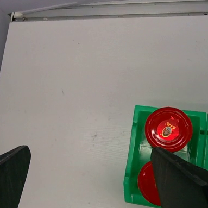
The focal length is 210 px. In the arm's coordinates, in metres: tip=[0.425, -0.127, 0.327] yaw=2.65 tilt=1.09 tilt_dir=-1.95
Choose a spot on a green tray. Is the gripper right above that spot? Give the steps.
Green tray: at (132, 156)
Spot straight below the gripper: (127, 162)
Gap right in the picture ≈ 0.016 m
Gap up in the picture ≈ 0.008 m
Picture right, in the arm's axes = (cos(yaw), sin(yaw)) = (cos(2.65), sin(2.65)) = (-0.882, 0.472)
Picture up, in the arm's axes = (-sin(yaw), cos(yaw)) = (-0.472, -0.882)
Move = gap right × picture right + gap up × picture up = 0.016 × (-0.882, 0.472) + 0.008 × (-0.472, -0.882) = (-0.018, 0.000) m
Target = tip + move = (0.425, -0.127) + (-0.018, 0.000) = (0.407, -0.127) m
Distance to move = √((-0.018)² + 0.000²) = 0.018 m
Lined up (within 0.02 m)? 0.018 < 0.02, so yes
